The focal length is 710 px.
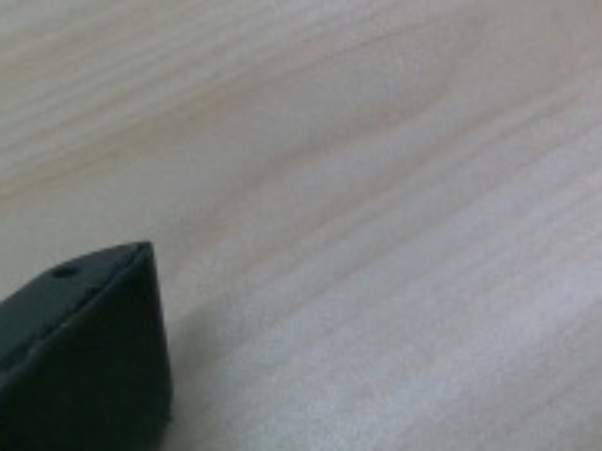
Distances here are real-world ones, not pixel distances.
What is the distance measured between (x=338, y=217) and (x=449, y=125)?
0.025 meters

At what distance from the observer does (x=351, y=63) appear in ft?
0.421

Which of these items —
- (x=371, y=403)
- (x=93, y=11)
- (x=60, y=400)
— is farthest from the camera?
(x=93, y=11)

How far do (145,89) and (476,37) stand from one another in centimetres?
6.0

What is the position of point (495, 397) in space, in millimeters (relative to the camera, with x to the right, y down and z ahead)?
(28, 25, 98)

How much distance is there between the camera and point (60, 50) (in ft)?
0.459

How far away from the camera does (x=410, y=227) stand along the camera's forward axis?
0.112m

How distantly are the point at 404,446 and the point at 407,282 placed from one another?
0.024 meters

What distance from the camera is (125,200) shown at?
0.404 ft

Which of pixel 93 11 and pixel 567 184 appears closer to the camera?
pixel 567 184

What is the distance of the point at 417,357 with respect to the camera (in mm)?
103

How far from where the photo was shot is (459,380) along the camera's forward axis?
10.0cm

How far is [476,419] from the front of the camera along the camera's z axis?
0.097 meters

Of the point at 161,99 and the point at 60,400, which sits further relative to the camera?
the point at 161,99

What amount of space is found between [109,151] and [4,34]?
3.6 centimetres

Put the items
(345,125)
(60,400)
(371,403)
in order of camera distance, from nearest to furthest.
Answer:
(60,400)
(371,403)
(345,125)

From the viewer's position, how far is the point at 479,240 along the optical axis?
0.109 metres

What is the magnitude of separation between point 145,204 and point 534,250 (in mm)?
63

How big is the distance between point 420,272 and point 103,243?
0.164 ft

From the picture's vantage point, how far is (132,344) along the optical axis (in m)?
0.084

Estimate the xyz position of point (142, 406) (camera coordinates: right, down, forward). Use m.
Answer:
(-0.017, 0.021, 0.086)

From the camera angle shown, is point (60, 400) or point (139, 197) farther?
point (139, 197)

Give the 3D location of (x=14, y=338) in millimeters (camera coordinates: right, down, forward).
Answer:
(-26, 10, 71)
